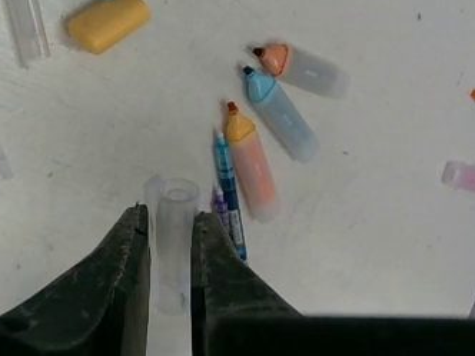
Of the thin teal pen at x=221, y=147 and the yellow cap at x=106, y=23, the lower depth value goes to the yellow cap.
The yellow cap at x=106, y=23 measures 0.9 inches across.
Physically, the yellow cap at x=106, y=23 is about 1.6 inches in length.
